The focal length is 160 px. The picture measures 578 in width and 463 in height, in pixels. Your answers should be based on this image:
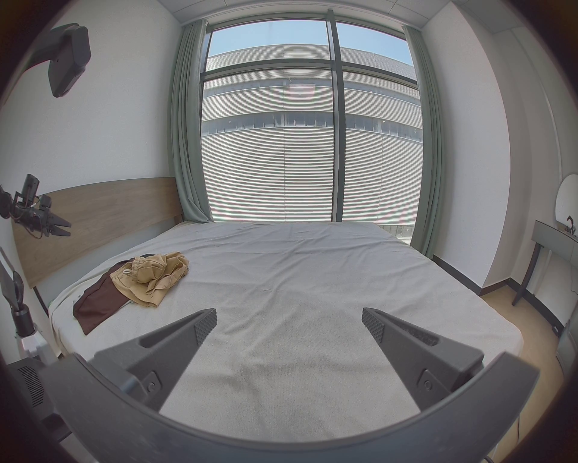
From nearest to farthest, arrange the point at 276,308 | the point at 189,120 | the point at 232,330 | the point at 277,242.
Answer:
the point at 232,330 → the point at 276,308 → the point at 277,242 → the point at 189,120

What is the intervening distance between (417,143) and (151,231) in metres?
2.697

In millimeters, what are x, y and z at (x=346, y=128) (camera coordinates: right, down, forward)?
(545, -965, 1256)

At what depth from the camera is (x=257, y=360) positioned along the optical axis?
0.284 m

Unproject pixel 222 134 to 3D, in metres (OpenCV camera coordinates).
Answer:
(-0.666, -0.978, 1.343)

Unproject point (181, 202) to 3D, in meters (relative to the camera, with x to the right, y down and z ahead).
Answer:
(-1.054, -0.289, 1.347)

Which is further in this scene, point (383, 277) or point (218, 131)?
point (218, 131)

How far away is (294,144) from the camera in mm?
1404

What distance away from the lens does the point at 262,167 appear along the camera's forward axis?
1458 mm

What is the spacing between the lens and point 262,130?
135.5 centimetres

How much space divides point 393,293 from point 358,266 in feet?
0.695

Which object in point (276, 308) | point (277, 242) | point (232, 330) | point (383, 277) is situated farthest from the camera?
point (277, 242)

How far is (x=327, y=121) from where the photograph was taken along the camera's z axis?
1.339m

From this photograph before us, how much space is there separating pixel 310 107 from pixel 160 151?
153.5 centimetres

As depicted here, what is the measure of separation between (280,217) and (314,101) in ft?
4.087

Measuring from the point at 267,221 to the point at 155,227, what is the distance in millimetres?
1067

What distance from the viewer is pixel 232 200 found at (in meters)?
1.531

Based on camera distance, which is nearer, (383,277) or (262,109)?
(383,277)

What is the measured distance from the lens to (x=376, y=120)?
3.971 feet

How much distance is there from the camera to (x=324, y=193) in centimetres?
154.9

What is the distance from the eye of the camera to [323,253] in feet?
2.674

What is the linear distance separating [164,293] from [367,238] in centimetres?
116.1

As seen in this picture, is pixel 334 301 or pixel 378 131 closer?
pixel 334 301
